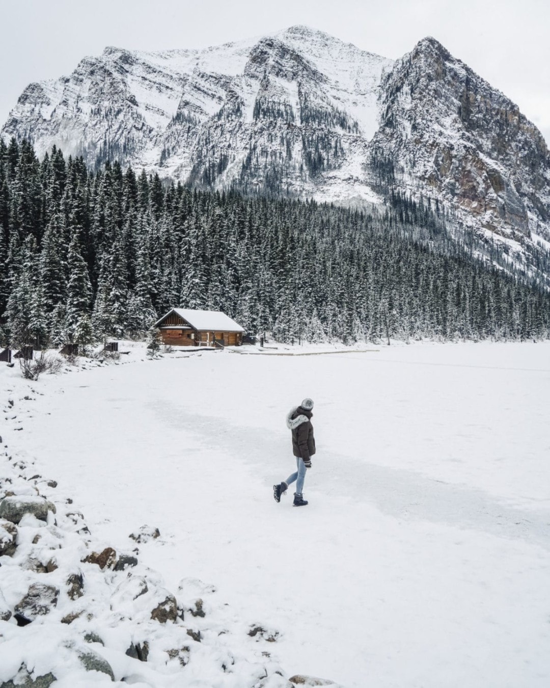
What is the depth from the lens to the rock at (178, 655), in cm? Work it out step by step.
Edges: (165, 651), (190, 651)
Physical span across the view ≈ 19.8 cm
Span in pixels = 190 - 165 = 25 px
Focal length ≈ 390 px
Distance = focal length × physical span / span in pixels = 390 × 19.8 / 25 = 308.9 cm
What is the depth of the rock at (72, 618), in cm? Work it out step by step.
Edges: (63, 623), (82, 610)
Physical span across the view ≈ 20.3 cm
Span in pixels = √((82 - 63)² + (623 - 610)²) = 23 px
Distance = focal length × physical span / span in pixels = 390 × 20.3 / 23 = 344.2 cm
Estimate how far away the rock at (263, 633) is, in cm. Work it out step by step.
Edges: (249, 630), (277, 639)
Physical span across the view ≈ 28.5 cm
Span in pixels = √((277 - 249)² + (639 - 630)²) = 29 px
Distance = focal length × physical span / span in pixels = 390 × 28.5 / 29 = 383.3 cm
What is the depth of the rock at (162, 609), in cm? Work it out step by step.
Edges: (166, 596), (166, 622)
Physical span across the view ≈ 24.4 cm
Span in pixels = 622 - 596 = 26 px
Distance = focal length × physical span / span in pixels = 390 × 24.4 / 26 = 366.0 cm
